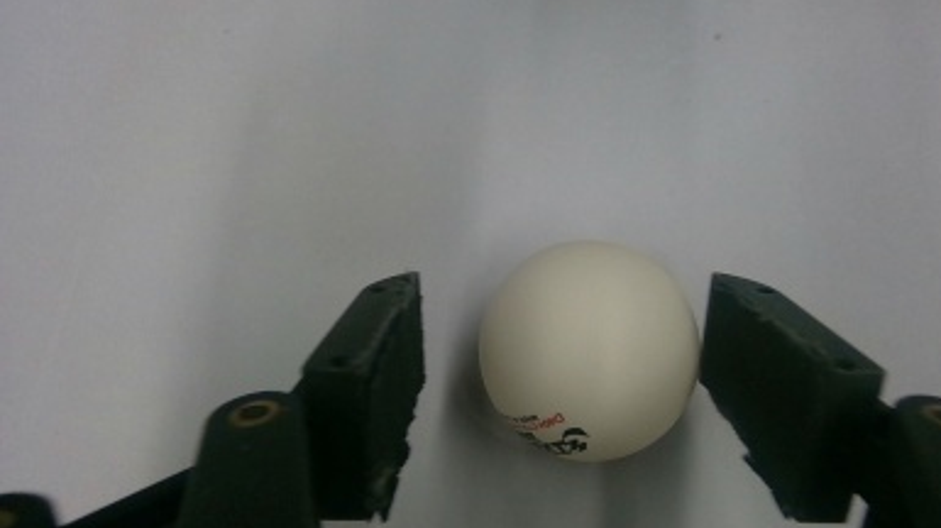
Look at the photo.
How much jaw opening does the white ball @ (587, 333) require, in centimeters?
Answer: 3.2 cm
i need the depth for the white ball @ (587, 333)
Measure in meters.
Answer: 0.074 m
